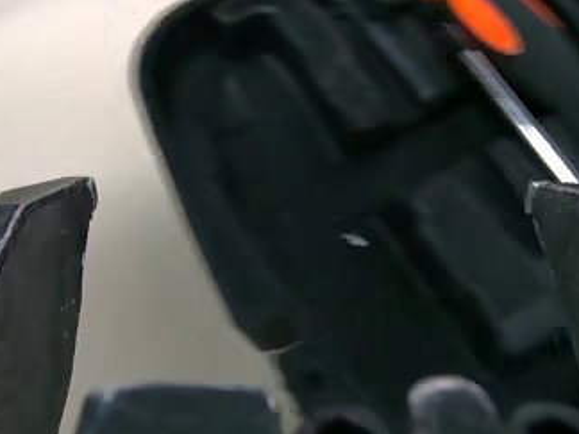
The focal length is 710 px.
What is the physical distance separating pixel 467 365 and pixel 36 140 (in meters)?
0.15

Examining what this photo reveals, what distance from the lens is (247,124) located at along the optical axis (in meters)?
0.21

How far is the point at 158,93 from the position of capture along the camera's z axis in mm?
208

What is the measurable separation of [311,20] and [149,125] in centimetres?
6.4

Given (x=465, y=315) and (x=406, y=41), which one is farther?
(x=406, y=41)

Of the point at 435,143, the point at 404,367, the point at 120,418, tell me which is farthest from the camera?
the point at 435,143

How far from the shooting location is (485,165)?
199mm

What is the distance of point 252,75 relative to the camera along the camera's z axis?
0.22 m

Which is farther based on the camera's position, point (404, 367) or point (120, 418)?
point (404, 367)

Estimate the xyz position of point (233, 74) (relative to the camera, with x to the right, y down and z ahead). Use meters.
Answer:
(-0.018, -0.046, 0.223)

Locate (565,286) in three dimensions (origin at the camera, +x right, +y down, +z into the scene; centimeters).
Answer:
(3.6, 0.9, 9.4)

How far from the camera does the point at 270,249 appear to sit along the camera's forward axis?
7.43 inches

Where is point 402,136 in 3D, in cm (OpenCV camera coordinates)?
(3.4, -2.4, 21.3)

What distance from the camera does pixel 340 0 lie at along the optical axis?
0.749ft

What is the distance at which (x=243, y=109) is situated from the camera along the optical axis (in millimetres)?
216

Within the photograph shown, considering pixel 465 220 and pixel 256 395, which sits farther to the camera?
pixel 465 220

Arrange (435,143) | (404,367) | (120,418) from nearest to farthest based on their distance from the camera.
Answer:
(120,418), (404,367), (435,143)

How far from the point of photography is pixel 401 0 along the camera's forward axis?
0.747ft

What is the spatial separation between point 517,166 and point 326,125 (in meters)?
0.06

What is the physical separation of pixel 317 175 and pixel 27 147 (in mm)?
95

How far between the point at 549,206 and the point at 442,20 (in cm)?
14.1

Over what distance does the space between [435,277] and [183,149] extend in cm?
7.8

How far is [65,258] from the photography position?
0.09m
